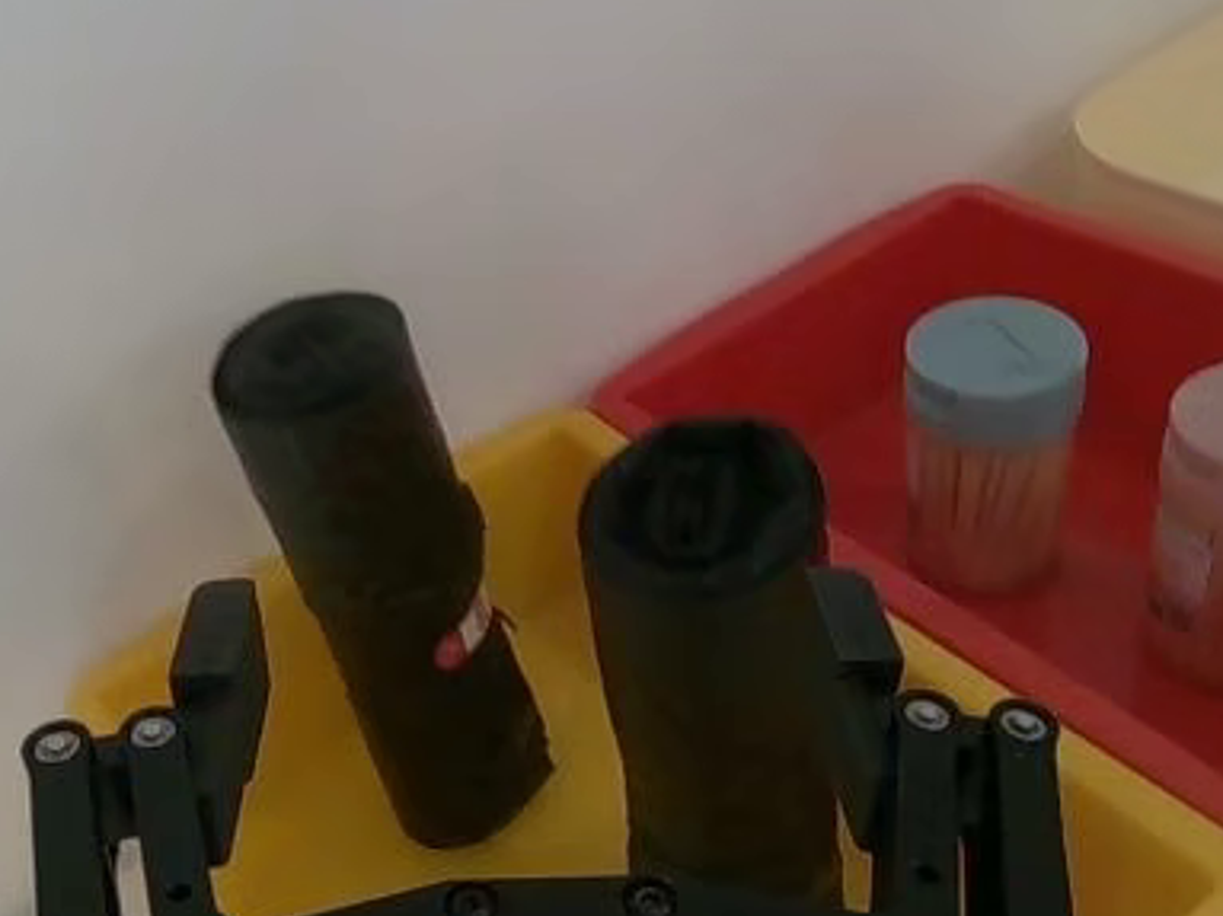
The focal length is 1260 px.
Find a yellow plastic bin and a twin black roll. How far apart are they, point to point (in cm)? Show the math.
Yellow plastic bin: pixel (1170, 892), depth ≈ 24.2 cm
Twin black roll: pixel (324, 400), depth ≈ 25.5 cm
Offset across the image ≈ 19.2 cm
Depth offset = 25.5 − 24.2 = 1.3 cm
Straight-line distance = √(offset across the image² + depth offset²) = √(19.2² + 1.3²) = 19.2 cm
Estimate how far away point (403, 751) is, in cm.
31.6
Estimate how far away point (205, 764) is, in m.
0.15
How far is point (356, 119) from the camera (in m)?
0.33
